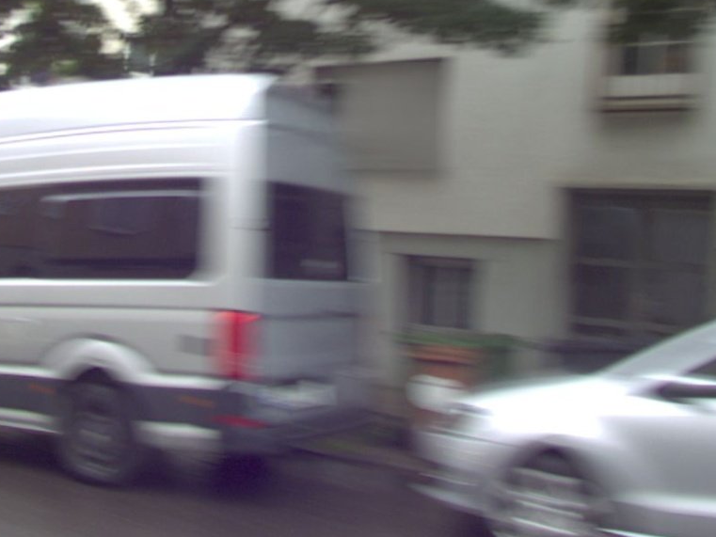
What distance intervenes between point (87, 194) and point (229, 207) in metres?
1.17

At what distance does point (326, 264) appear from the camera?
6.55 m

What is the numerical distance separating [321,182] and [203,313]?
1.27 metres

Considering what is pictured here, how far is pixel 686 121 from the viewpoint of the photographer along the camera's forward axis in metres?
11.1

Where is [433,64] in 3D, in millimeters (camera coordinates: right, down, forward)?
(932, -2576, 12480)

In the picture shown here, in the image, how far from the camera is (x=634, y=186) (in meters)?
11.3

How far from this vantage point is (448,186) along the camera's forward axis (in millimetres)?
12266

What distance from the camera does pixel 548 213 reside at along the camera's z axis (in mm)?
11767

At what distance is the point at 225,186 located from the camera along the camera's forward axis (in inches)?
236

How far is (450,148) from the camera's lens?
40.3ft

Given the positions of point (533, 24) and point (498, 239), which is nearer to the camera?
point (533, 24)

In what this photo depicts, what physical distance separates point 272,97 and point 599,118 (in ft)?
20.4

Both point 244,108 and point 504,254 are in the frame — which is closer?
point 244,108

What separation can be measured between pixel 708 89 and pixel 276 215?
6736 millimetres

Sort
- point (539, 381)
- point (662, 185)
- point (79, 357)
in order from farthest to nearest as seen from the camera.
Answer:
point (662, 185) > point (79, 357) > point (539, 381)

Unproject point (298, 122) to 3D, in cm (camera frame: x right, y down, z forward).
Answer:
(-41, -96, 638)

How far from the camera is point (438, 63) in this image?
12.5m

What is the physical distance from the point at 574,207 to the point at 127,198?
6974 millimetres

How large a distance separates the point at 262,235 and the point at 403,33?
3285 mm

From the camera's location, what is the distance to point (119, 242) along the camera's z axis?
636 cm

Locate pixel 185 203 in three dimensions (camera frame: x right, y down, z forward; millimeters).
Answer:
(-1129, -416, 6086)

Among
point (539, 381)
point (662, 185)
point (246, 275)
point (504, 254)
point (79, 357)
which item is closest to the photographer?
point (539, 381)

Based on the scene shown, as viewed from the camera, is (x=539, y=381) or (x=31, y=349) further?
(x=31, y=349)
